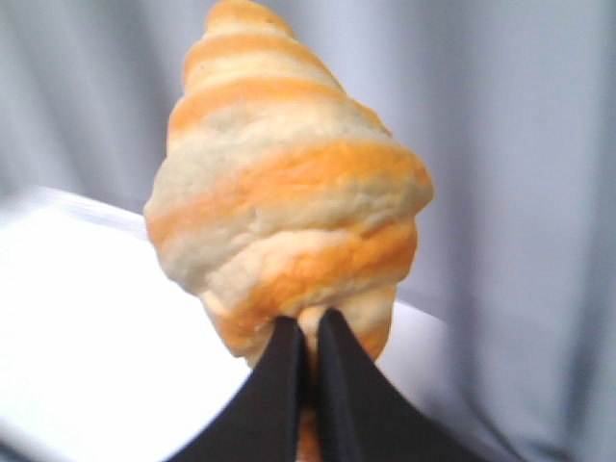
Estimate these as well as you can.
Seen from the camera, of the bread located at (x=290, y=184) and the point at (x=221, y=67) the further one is the point at (x=221, y=67).
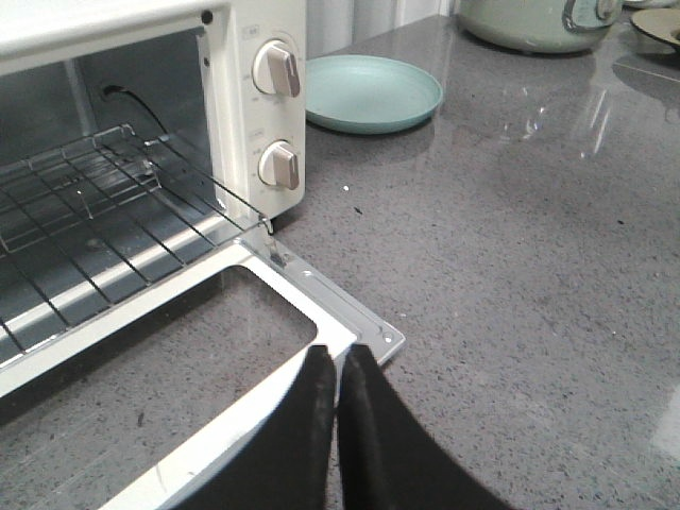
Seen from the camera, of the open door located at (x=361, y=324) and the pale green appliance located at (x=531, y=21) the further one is the pale green appliance.
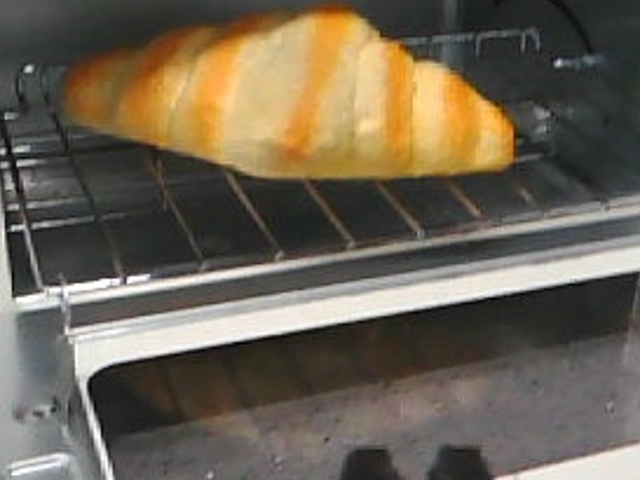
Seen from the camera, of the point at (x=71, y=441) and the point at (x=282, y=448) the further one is the point at (x=282, y=448).
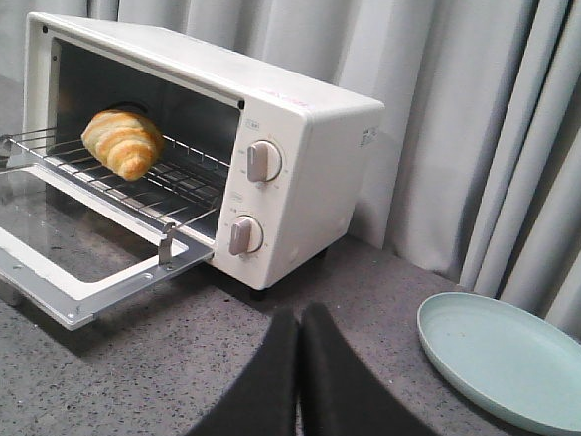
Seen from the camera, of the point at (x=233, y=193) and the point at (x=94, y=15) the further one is the point at (x=94, y=15).
